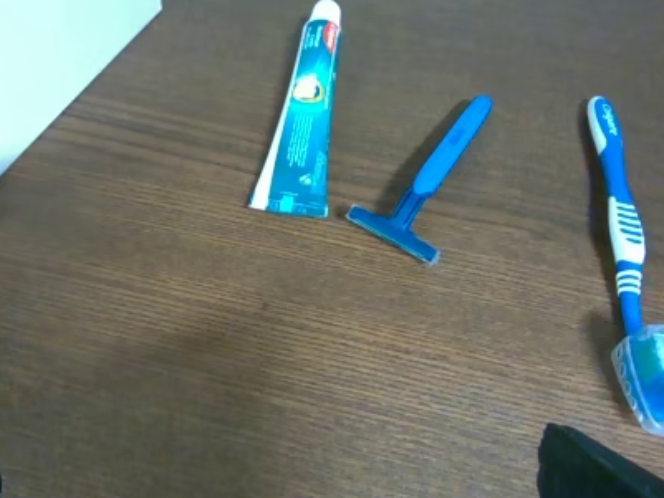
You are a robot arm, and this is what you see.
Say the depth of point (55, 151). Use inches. ~9.6 in.
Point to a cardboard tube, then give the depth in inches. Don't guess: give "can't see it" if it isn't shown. can't see it
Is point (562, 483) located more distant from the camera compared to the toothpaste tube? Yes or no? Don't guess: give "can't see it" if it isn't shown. No.
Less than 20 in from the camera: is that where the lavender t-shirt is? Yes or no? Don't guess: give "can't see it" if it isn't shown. can't see it
